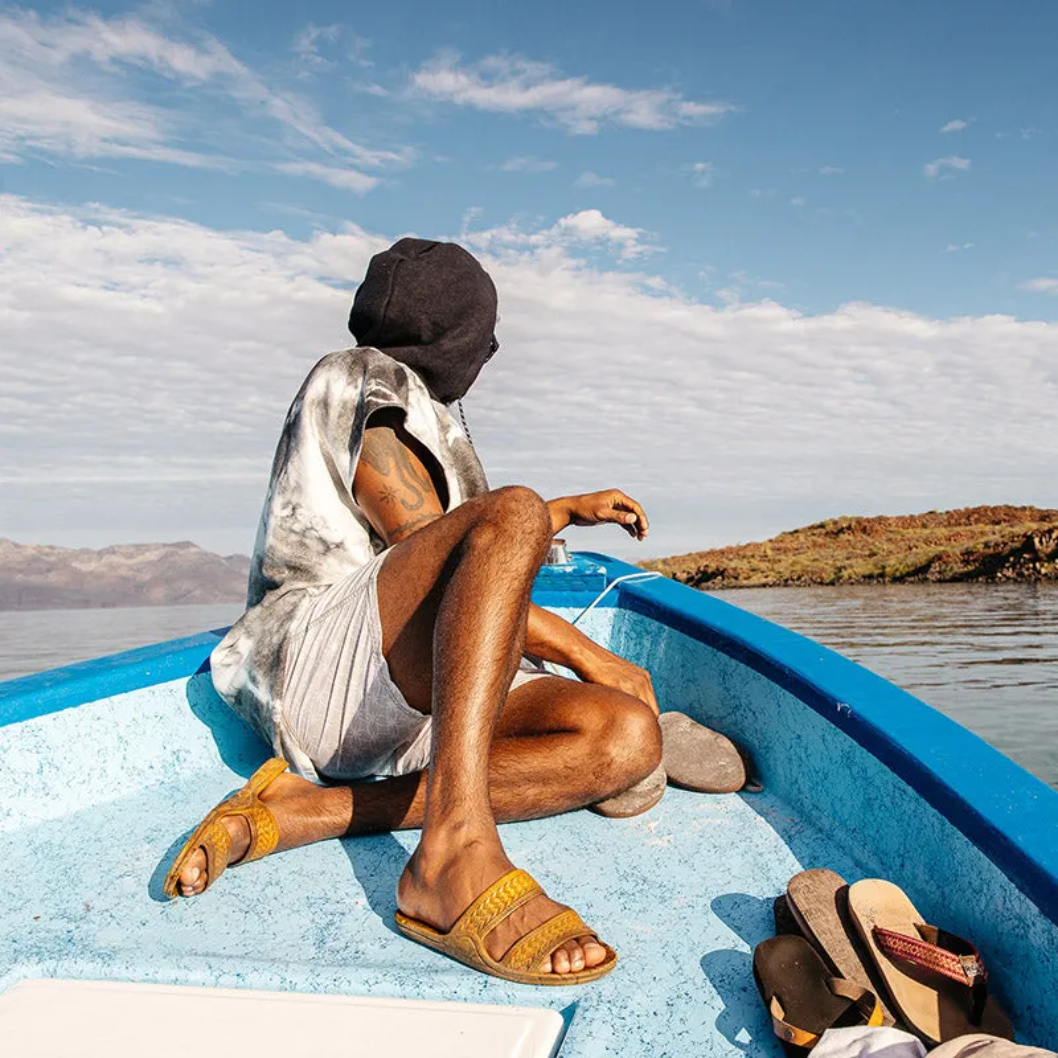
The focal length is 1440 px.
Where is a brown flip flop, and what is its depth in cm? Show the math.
Location: (925, 967)
Edges: (853, 884), (1004, 1038)
Span in pixels = √((1004 − 853)² + (1038 − 884)²) = 216 px
Real span ≈ 21.5 cm
Depth = focal length × real span / span in pixels = 1440 × 21.5 / 216 = 143.3 cm
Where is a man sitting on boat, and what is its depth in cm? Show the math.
Location: (421, 640)
Edges: (378, 254), (458, 958)
Span in pixels = √((458 − 378)² + (958 − 254)²) = 709 px
Real span ≈ 91.8 cm
Depth = focal length × real span / span in pixels = 1440 × 91.8 / 709 = 186.4 cm
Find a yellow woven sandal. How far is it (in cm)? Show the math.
Location: (521, 950)
Edges: (394, 915), (616, 955)
Span in pixels = √((616 − 394)² + (955 − 915)²) = 226 px
Real span ≈ 23.4 cm
Depth = focal length × real span / span in pixels = 1440 × 23.4 / 226 = 149.1 cm
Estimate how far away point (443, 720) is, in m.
1.59
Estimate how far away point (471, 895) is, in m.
1.51
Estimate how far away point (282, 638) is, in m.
1.87
